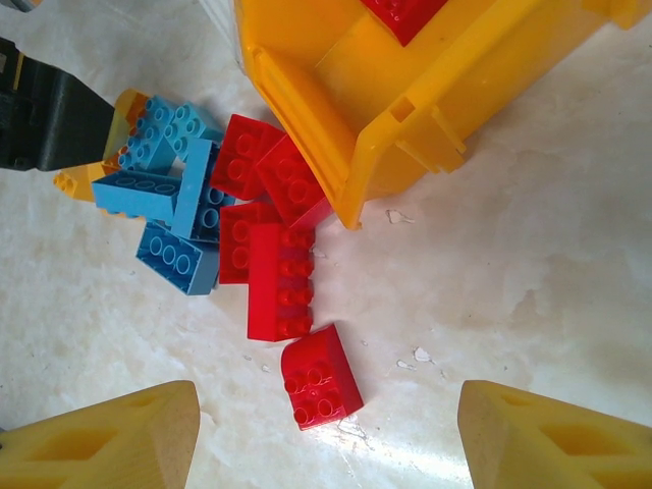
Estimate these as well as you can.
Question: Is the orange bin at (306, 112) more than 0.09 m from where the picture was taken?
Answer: Yes.

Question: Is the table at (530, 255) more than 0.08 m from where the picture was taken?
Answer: Yes.

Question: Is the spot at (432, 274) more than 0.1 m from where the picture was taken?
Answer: Yes.

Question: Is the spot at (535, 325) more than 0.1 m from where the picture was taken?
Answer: Yes.

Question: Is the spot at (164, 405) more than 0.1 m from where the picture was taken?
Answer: No.

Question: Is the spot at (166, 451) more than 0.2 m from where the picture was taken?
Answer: No.

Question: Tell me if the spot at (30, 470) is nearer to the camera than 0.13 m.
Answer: Yes.

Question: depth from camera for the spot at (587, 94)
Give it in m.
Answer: Approximately 0.173 m.

